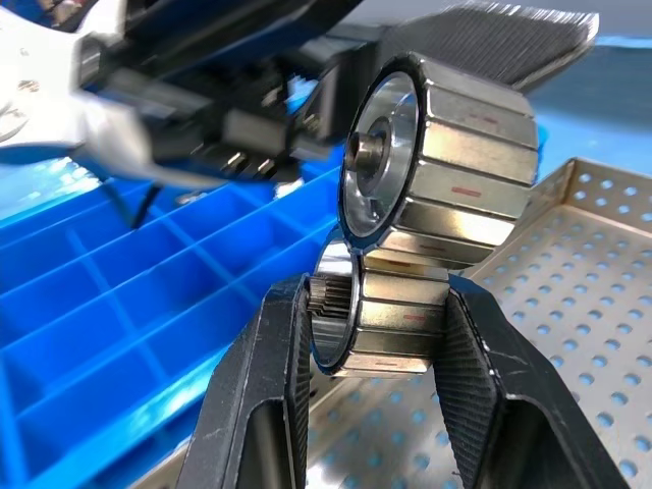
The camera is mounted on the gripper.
the spot at (x=304, y=294) distance from lens - 8.8 cm
range to the spot at (x=254, y=51) - 8.9 cm
the spot at (x=622, y=376) z distance from camera - 19.5 cm
the spot at (x=133, y=79) range from camera - 10.0 cm
the spot at (x=252, y=201) z distance from camera - 31.6 cm
camera depth of the spot at (x=307, y=329) - 8.4 cm
the spot at (x=556, y=196) depth (from camera) - 29.7 cm
